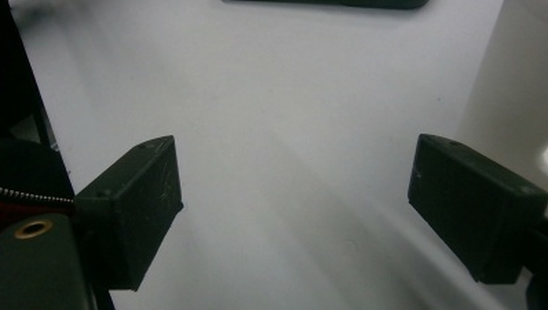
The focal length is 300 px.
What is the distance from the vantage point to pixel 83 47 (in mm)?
274

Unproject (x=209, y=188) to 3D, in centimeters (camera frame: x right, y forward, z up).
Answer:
(-3.4, 15.8, -1.8)

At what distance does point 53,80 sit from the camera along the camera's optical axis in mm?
257

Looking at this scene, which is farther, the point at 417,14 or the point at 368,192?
the point at 417,14

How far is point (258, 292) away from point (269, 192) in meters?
0.046

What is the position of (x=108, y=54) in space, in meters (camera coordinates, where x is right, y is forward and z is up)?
(-0.142, 0.256, 0.086)

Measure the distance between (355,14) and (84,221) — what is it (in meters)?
0.199

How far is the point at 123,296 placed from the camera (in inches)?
5.46

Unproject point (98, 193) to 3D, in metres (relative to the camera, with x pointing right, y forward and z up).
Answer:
(-0.040, 0.067, -0.009)

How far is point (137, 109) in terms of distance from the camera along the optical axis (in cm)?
20.7

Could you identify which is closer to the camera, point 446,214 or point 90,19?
point 446,214

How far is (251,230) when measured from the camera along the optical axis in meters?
0.140

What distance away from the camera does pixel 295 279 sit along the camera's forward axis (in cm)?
12.4

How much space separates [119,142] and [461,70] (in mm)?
207

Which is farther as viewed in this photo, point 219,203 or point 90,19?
point 90,19

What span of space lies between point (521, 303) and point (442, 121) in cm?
7.9

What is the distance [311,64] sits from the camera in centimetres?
18.7

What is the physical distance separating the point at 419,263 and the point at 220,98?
142mm

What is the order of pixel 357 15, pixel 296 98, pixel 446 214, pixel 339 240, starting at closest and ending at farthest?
pixel 446 214 → pixel 339 240 → pixel 296 98 → pixel 357 15

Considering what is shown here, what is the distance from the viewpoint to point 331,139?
15.5 cm

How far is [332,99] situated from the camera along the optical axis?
16.8cm

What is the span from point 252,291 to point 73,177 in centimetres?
14.2

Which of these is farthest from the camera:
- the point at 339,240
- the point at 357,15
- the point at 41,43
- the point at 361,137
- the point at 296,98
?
the point at 41,43
